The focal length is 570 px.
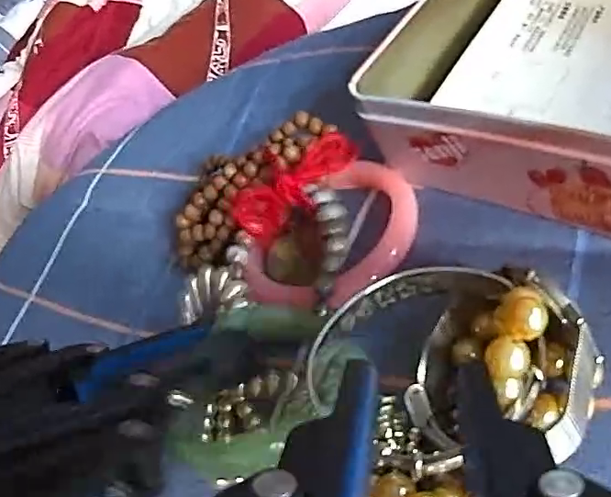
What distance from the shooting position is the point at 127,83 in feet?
1.93

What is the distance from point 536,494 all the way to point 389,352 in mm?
111

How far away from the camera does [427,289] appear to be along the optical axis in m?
0.18

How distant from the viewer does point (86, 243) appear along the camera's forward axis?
0.991 ft

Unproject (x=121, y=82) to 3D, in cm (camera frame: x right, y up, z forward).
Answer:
(-21.2, 18.2, 59.0)

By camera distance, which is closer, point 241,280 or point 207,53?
point 241,280

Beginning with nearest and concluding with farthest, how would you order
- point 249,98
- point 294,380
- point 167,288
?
point 294,380
point 167,288
point 249,98

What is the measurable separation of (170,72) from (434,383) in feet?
1.77

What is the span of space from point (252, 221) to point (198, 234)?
37 millimetres

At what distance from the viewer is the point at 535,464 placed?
0.266 ft

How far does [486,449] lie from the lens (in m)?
0.09

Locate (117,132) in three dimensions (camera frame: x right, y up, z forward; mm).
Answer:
(-208, 123, 582)

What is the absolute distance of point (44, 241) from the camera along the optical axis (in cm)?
32.2

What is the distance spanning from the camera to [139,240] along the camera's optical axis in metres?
0.29

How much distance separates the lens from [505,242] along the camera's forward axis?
0.19m

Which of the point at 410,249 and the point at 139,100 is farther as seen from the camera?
the point at 139,100

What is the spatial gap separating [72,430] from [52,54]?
855 millimetres

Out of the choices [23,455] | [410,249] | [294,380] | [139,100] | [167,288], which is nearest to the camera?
[23,455]

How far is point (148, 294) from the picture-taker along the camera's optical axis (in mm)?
261

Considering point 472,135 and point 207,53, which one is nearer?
point 472,135

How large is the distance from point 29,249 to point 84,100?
33.3cm

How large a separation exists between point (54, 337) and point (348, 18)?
665 mm

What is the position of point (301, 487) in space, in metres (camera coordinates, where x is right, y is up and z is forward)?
(-0.002, -0.036, 0.080)
